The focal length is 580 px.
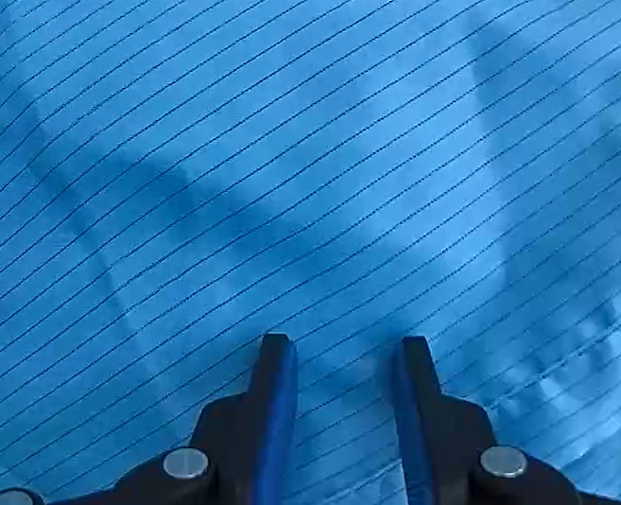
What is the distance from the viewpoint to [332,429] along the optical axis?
122 millimetres

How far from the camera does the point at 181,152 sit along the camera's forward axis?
119 mm

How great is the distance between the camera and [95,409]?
0.12 metres

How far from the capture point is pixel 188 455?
8.0cm

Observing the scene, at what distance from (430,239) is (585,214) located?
0.04 meters

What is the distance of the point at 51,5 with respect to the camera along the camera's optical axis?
0.391 feet

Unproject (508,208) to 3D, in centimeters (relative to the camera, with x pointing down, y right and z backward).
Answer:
(-0.9, 4.3, -12.2)

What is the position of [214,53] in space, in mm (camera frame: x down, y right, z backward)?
(-43, -21, -119)

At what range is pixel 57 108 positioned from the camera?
0.12 meters

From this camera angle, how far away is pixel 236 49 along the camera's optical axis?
0.391 feet

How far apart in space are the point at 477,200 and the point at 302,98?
0.04 metres

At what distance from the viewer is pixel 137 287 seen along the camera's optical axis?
122 mm

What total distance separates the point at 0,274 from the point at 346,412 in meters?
0.09

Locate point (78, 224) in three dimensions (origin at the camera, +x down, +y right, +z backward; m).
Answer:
(-0.005, -0.052, -0.122)

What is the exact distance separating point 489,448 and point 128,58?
4.16 inches

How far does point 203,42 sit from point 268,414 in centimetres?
7.8

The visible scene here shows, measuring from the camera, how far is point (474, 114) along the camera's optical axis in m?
0.12

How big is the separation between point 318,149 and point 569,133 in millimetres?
58
